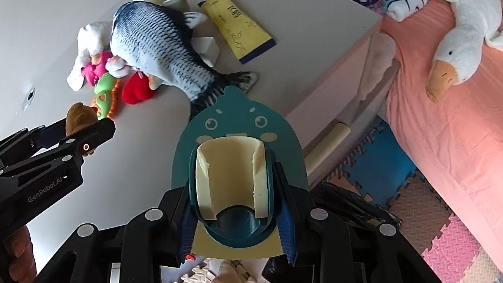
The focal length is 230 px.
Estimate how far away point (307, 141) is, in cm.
36.4
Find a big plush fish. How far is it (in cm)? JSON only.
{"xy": [152, 36], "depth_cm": 23.2}
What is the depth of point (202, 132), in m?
0.145
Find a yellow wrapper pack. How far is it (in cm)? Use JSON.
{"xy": [244, 36], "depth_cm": 27.2}
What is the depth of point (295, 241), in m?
0.068
